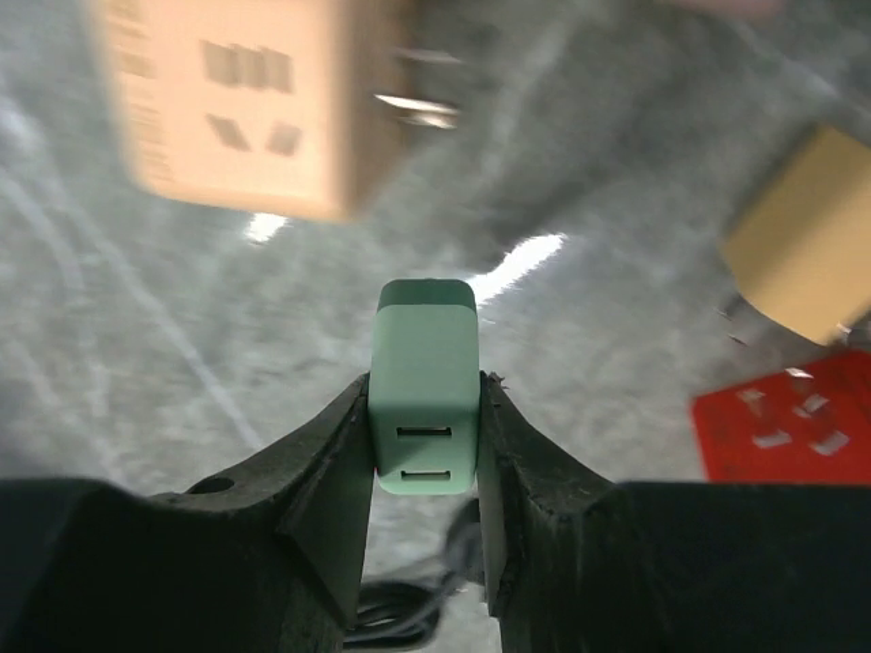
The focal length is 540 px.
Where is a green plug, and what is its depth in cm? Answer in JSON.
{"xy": [425, 357], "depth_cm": 12.7}
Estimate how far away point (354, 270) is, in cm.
20.3
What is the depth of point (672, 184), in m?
0.163
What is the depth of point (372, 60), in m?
0.122
